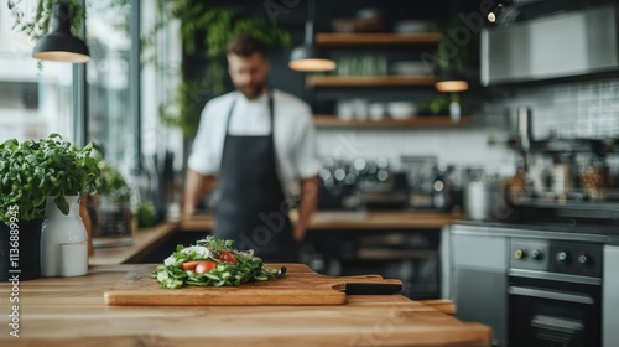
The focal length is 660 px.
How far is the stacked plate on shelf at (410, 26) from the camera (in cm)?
556.6
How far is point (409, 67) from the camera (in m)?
5.60
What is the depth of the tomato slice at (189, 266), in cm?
190.2
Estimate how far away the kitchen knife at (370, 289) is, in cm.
187.2
